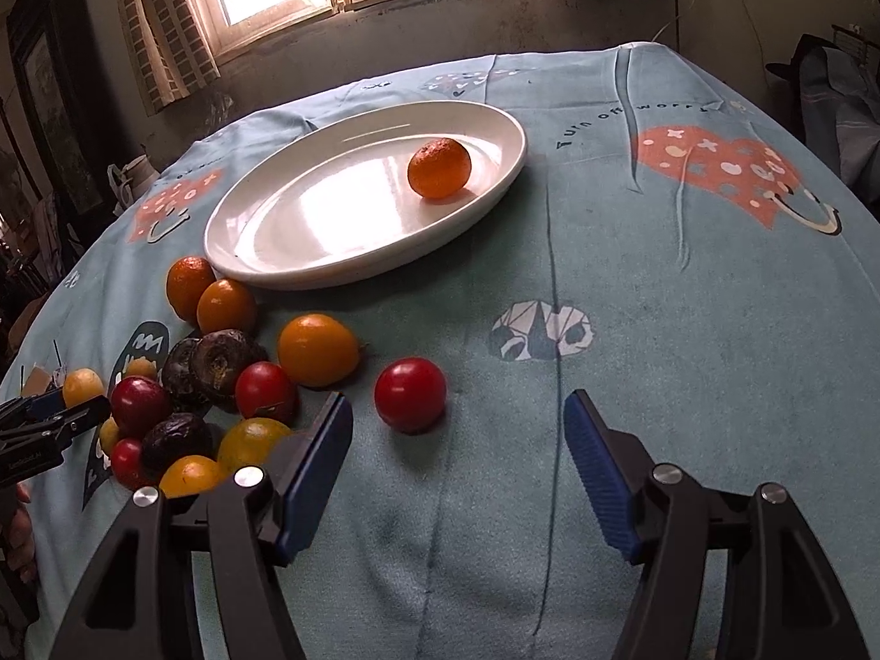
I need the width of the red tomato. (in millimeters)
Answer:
29 mm
